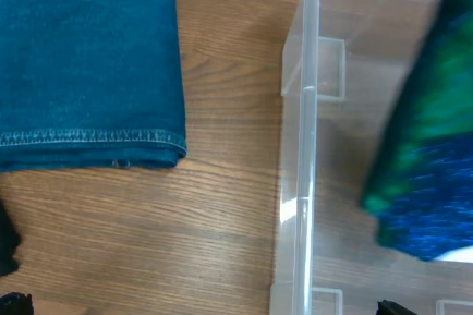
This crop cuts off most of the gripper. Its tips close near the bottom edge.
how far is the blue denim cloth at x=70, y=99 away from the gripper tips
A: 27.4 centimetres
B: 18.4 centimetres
A
